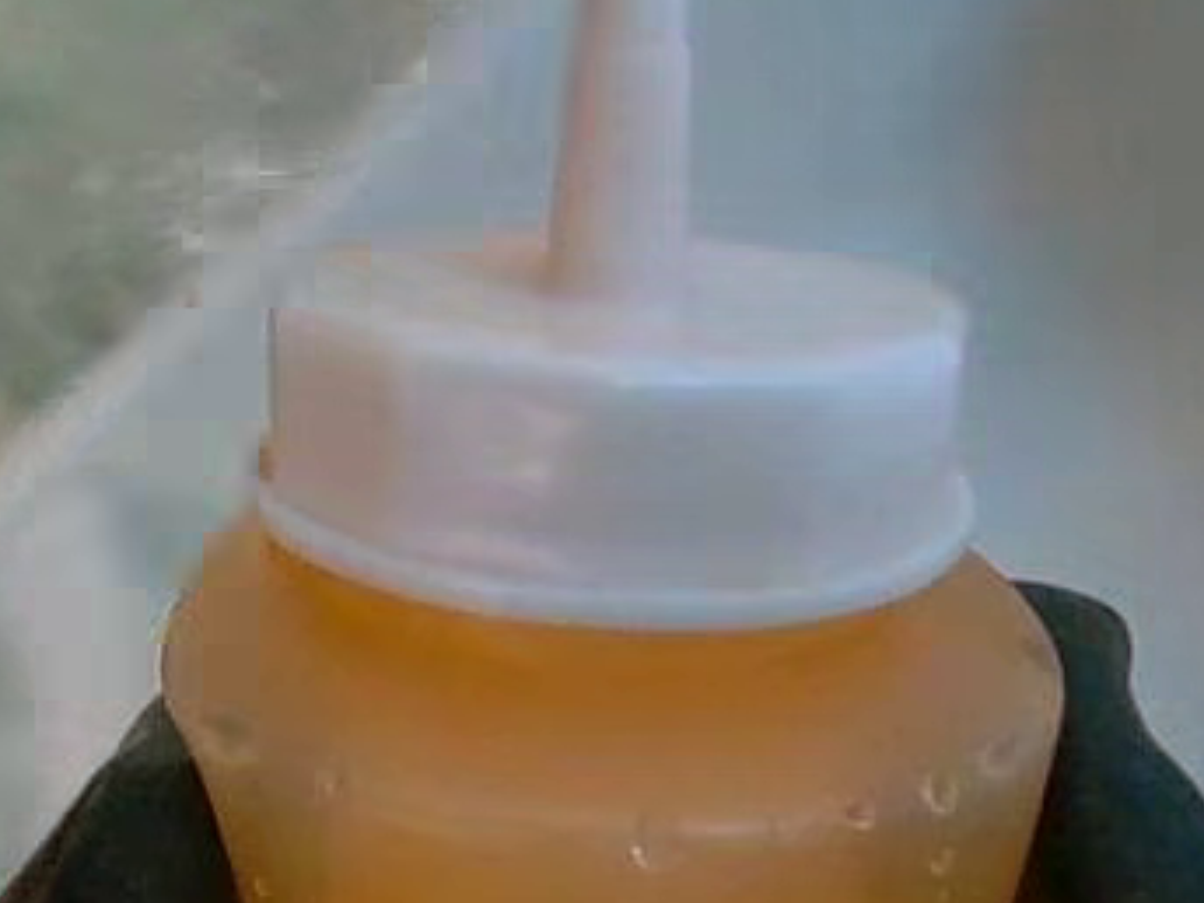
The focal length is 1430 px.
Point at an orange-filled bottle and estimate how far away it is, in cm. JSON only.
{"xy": [617, 712], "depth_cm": 6.0}
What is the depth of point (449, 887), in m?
0.060
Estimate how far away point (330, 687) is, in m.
0.064
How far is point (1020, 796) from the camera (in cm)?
6.4
